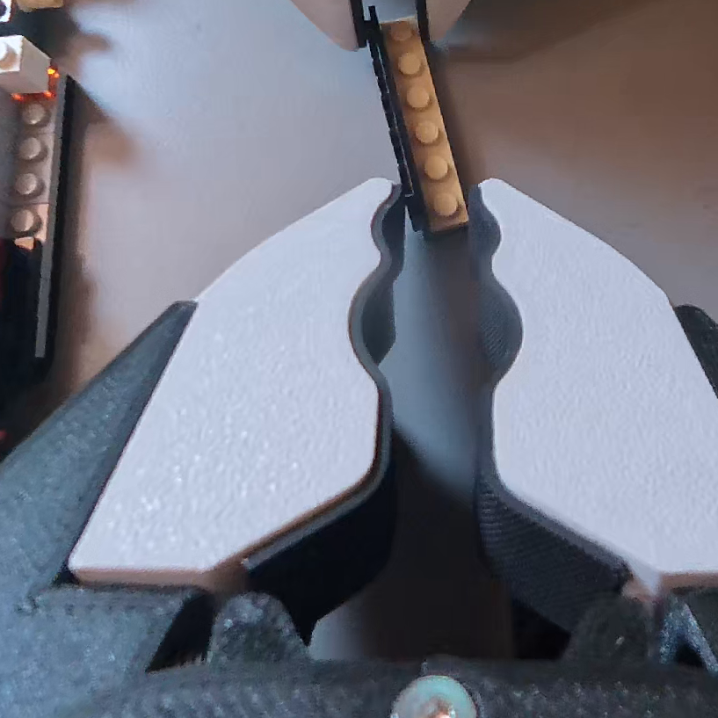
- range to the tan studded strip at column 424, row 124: 14 cm
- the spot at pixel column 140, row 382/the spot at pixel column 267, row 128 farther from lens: the spot at pixel column 267, row 128
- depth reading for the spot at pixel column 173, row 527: 7 cm
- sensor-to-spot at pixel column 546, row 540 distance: 7 cm
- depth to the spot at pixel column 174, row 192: 16 cm
